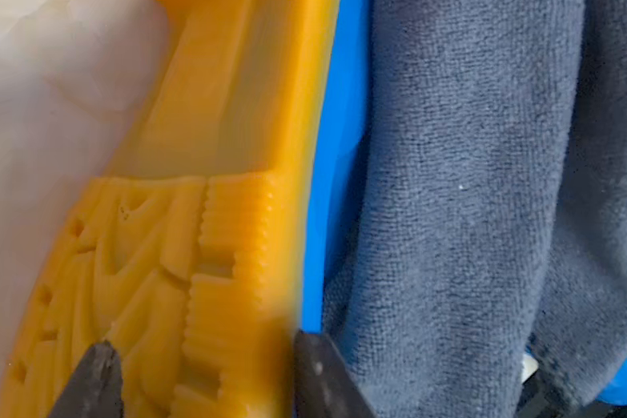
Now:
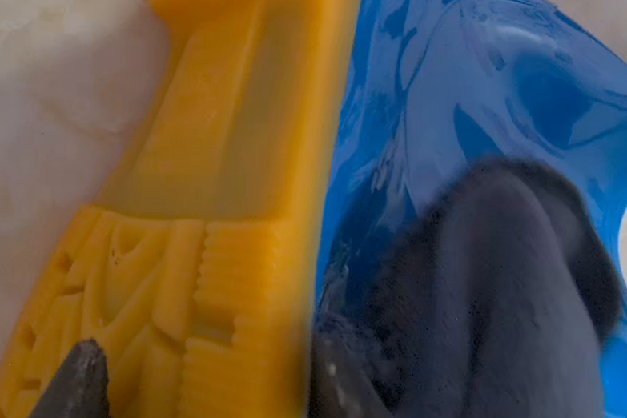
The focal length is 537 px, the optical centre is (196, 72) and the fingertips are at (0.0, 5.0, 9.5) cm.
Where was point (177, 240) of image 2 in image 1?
[181, 194]
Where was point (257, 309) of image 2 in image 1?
[255, 245]
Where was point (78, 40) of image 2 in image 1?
[82, 26]
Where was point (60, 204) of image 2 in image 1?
[71, 177]
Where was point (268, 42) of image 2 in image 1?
[260, 16]
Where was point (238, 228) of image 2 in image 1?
[236, 179]
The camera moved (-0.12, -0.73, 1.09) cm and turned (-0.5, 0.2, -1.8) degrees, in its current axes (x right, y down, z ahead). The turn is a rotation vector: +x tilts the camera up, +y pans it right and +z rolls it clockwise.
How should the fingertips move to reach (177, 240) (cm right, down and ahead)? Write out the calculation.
Match in image 1: (181, 194)
Lens distortion: small
With the camera's turn undone = (181, 194) rotated by (0.5, -0.2, 1.8) degrees = (175, 189)
Parallax in y = 189 − 240 = -51 px
Pixels from centre = 189 − 72 = 117 px
Depth = (focal length × move down − pixels from centre × move ahead) / parallax = (537 × (-0.73) − 117 × 1.09) / (-51) = (-392.01 − 127.53) / (-51) = -519.54 / (-51) = 10.2 cm
Right of the camera ≈ -0.4 cm
Down from the camera ≈ 3.0 cm
From the fingertips = (right, down, depth) − fingertips = (-0.4, 3.0, 10.2) − (0.0, 5.0, 9.5) = (-0.4, -2.0, 0.7) cm
Between the fingers? no
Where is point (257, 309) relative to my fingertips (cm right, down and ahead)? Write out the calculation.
Match in image 1: (255, 245)
Lens distortion: small
With the camera's turn undone = (255, 245) rotated by (0.5, -0.2, 1.8) degrees = (248, 242)
Parallax in y = 242 − 309 = -67 px
Pixels from centre = 242 − 72 = 170 px
Depth = (focal length × move down − pixels from centre × move ahead) / parallax = (537 × (-0.73) − 170 × 1.09) / (-67) = (-392.01 − 185.3) / (-67) = -577.31 / (-67) = 8.6 cm
Right of the camera ≈ 1.0 cm
Down from the camera ≈ 3.6 cm
From the fingertips = (right, down, depth) − fingertips = (1.0, 3.6, 8.6) − (0.0, 5.0, 9.5) = (1.0, -1.4, -0.9) cm
Between the fingers? maybe
